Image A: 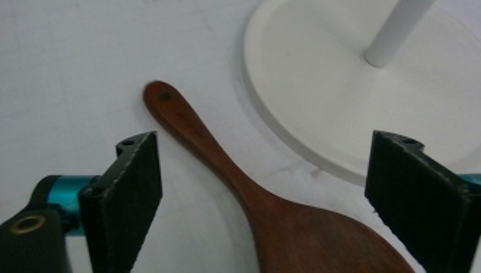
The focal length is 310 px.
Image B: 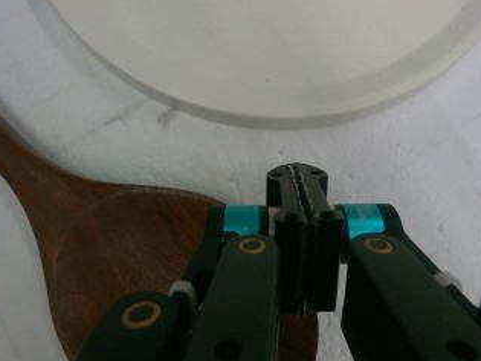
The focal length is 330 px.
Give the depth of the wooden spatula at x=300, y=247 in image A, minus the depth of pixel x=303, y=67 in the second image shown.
4.4 cm.
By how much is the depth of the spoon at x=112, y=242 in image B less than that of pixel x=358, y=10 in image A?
16.7 cm.
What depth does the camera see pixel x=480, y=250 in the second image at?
11.4 cm.
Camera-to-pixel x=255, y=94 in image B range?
11.2 cm.
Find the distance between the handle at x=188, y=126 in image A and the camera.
18.9 cm.
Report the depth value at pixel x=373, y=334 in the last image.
6.0 cm.
